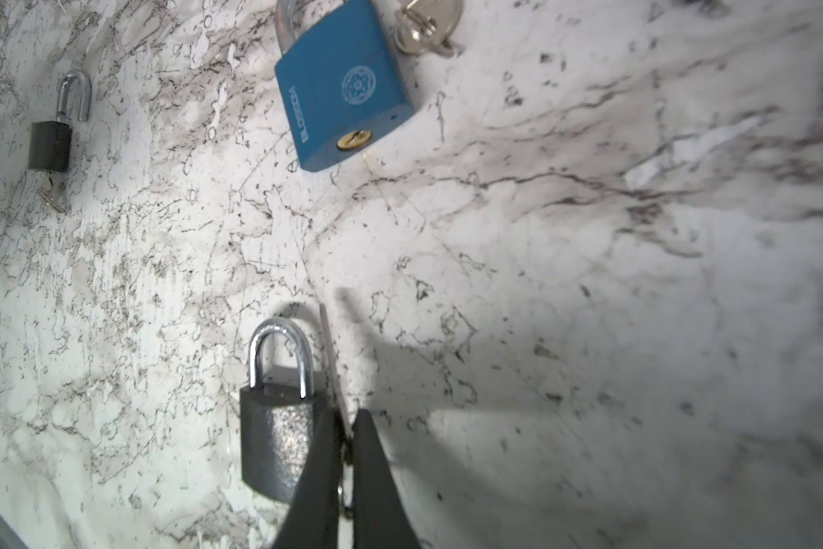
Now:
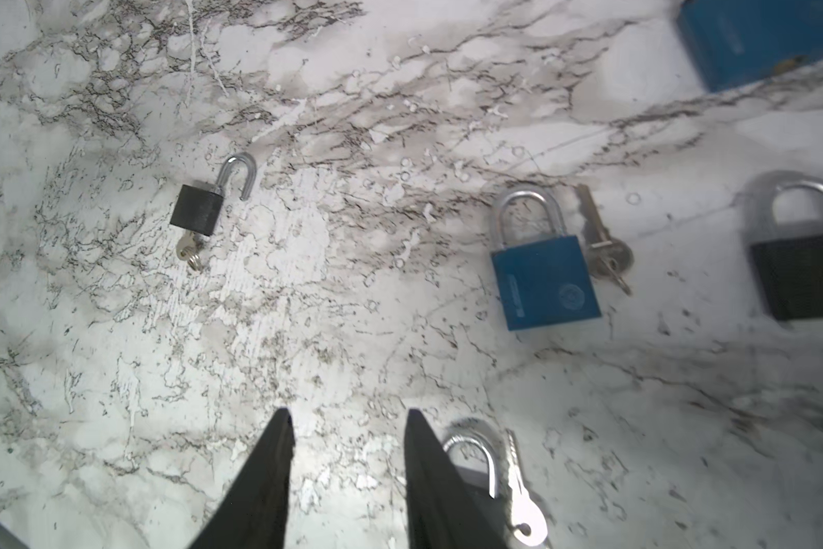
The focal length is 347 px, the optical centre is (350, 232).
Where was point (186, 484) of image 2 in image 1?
[77, 433]
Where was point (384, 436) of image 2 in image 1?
[216, 347]
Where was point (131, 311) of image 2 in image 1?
[27, 272]
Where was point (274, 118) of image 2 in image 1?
[99, 16]
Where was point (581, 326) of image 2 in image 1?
[402, 134]
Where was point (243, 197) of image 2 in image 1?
[84, 118]
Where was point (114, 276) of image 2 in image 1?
[15, 242]
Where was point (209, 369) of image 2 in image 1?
[80, 312]
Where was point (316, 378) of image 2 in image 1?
[155, 297]
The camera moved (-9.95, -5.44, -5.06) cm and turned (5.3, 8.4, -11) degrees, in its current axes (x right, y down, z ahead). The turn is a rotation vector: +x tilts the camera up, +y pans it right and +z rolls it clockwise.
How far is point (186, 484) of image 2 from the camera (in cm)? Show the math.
Same point in image 1: (77, 433)
Lens distortion: small, but non-square pixels can throw off triangulation
Depth by eye ~ 21.1 cm
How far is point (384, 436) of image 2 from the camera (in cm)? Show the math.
Same point in image 1: (216, 347)
Lens distortion: small, but non-square pixels can throw off triangulation
Depth by eye ~ 17.6 cm
